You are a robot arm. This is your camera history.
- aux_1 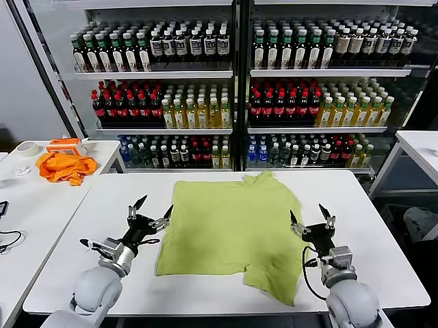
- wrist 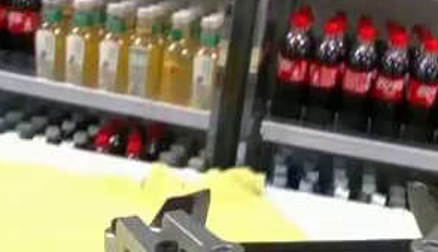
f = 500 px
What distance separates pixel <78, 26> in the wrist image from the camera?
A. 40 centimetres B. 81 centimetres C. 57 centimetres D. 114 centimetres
D

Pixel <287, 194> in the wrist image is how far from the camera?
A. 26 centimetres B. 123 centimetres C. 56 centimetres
C

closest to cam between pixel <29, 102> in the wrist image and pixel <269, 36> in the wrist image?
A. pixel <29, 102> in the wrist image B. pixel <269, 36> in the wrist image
B

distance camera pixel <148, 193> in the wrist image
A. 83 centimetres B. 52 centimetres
B

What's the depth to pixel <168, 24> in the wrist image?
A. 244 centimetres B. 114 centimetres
B

